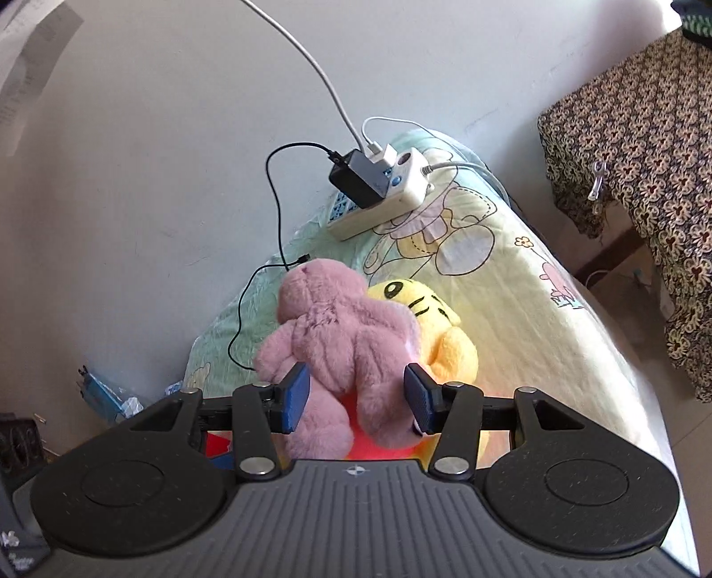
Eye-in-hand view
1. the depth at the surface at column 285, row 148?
about 0.538 m
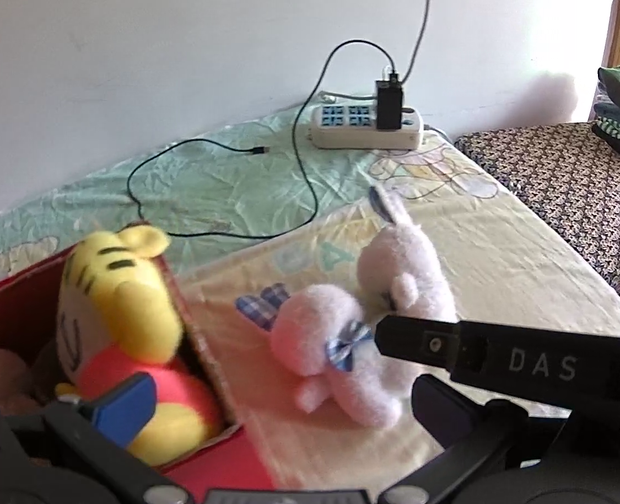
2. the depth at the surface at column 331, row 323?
about 0.291 m
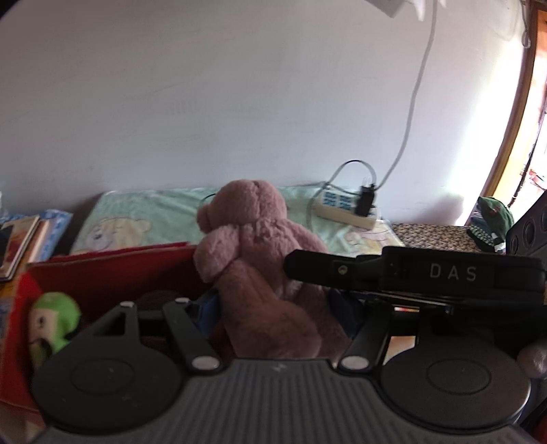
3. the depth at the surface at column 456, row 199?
about 1.039 m
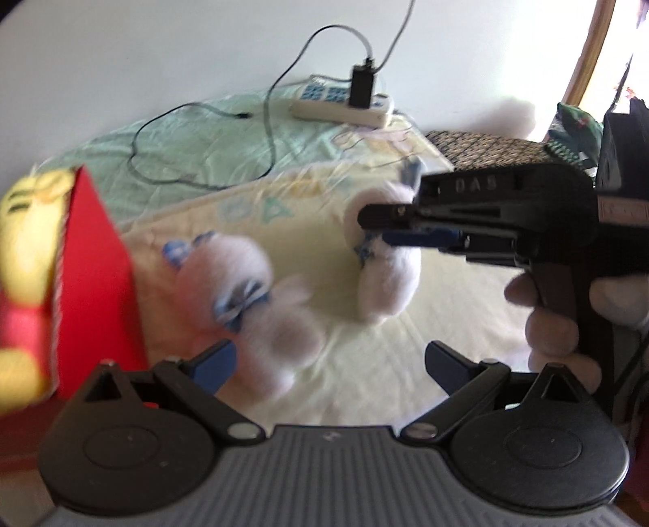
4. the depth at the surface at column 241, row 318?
about 0.196 m
